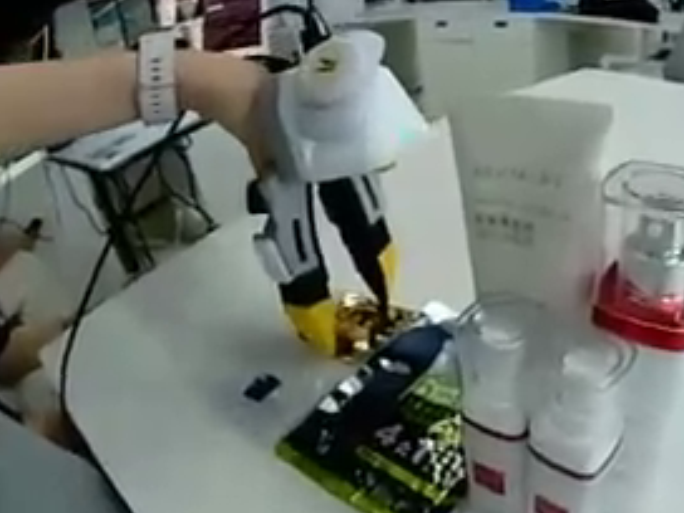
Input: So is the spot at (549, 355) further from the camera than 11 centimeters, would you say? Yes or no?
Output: yes
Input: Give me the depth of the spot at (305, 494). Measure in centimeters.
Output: 26.5 centimeters, roughly.
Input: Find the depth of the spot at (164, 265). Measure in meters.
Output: Roughly 0.570 meters from the viewpoint.
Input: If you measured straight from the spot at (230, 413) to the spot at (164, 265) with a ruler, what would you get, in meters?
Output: About 0.280 meters apart.
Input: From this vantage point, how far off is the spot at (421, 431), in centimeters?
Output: I'd say 28.0 centimeters.
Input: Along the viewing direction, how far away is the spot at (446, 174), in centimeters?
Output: I'd say 61.1 centimeters.
